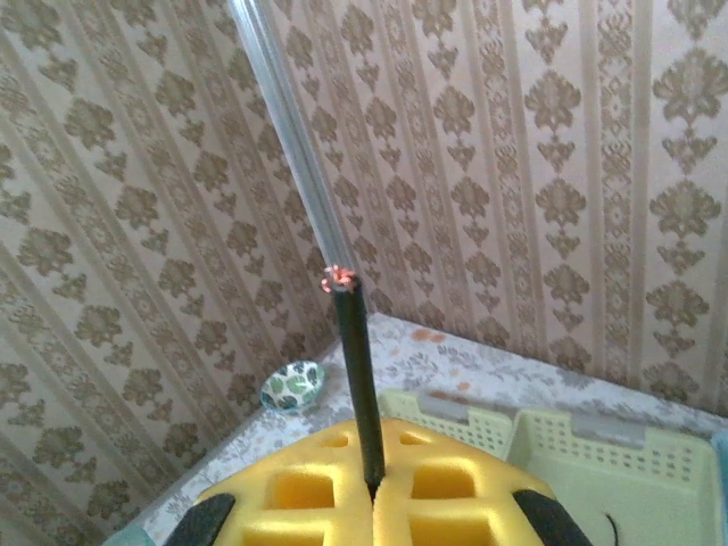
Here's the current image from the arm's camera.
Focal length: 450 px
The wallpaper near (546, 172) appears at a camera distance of 59 centimeters.
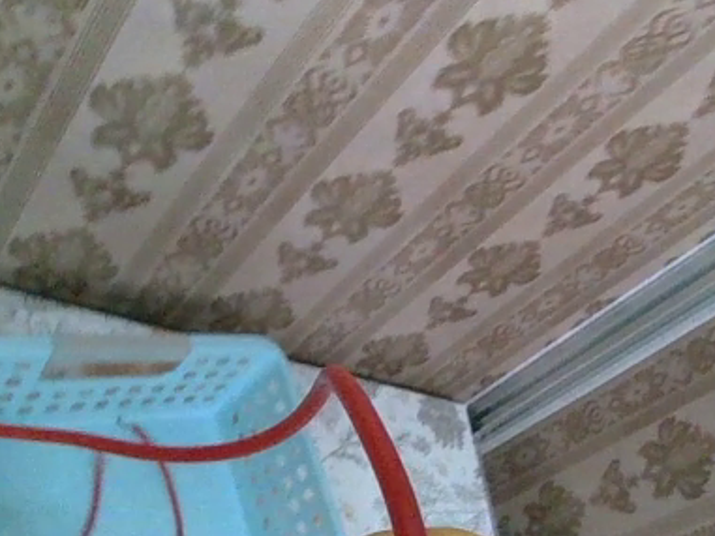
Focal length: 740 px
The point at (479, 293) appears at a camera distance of 59 centimeters.
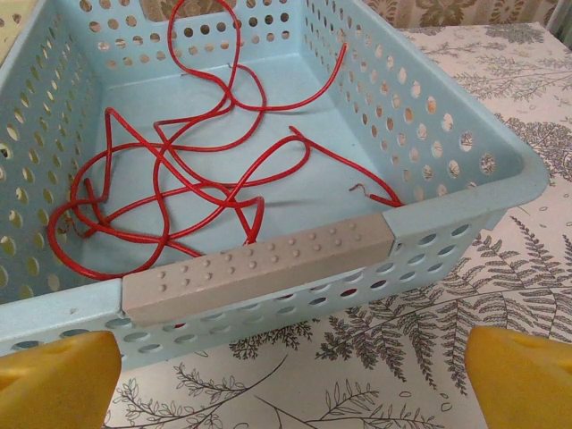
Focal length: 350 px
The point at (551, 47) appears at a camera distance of 34 centimeters.
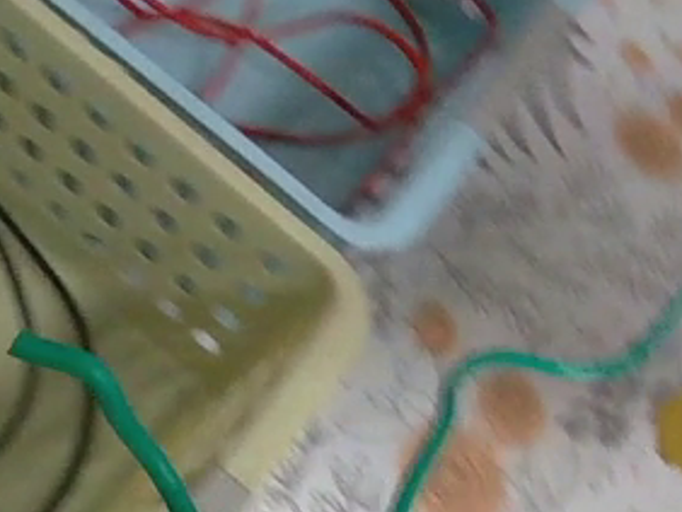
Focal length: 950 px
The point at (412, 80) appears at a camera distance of 41 centimeters.
